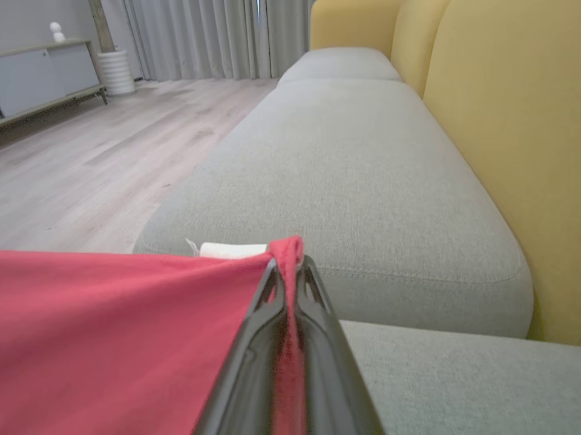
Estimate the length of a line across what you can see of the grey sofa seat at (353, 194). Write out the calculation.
Physical size ≈ 54.2 cm
Opposite edges: (215, 150), (518, 247)
Size in the image = √((518 - 215)² + (247 - 150)²) = 318 px
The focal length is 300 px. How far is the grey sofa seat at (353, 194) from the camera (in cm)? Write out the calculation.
Depth = focal length · physical size / size in the image = 300 · 54.2 / 318 = 51.1 cm
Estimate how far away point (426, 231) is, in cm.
38.1
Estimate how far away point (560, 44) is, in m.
0.380
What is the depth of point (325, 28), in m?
2.108
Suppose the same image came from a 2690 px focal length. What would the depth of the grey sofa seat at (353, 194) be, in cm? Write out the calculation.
Depth = focal length · physical size / size in the image = 2690 · 54.2 / 318 = 458.5 cm
